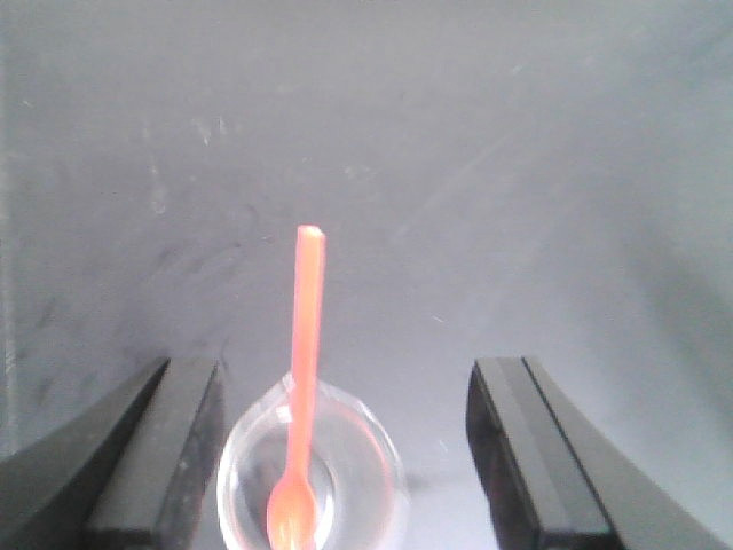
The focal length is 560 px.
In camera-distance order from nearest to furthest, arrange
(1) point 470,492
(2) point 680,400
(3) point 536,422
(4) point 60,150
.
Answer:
(3) point 536,422 → (1) point 470,492 → (4) point 60,150 → (2) point 680,400

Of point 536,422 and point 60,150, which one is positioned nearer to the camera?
point 536,422

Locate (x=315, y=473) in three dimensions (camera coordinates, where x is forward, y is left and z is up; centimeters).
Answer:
(24.4, 1.7, -9.6)

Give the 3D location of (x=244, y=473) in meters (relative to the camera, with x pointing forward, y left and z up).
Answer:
(0.241, 0.046, -0.095)

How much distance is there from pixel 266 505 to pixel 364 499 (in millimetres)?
42

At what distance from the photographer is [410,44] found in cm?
37.7

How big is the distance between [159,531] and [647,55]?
1.557 ft

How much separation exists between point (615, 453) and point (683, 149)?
377 mm

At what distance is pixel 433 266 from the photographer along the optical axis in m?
0.305

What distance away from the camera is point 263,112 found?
12.74 inches

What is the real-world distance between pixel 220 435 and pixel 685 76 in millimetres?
457

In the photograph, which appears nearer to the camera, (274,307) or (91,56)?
(274,307)

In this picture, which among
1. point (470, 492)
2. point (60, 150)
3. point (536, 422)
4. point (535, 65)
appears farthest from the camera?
point (535, 65)

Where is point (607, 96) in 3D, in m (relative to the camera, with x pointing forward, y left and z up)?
(0.400, -0.178, 0.108)

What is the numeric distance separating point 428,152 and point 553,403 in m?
0.257

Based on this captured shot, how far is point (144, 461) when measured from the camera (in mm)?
81

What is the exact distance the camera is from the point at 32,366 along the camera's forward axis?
0.236 metres

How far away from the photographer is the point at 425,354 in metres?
0.281

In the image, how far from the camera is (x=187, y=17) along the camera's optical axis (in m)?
0.342

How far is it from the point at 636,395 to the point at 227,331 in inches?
8.41

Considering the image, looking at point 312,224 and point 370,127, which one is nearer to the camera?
point 312,224

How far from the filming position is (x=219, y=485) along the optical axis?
23.8 cm

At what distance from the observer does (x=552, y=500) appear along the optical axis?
0.248ft
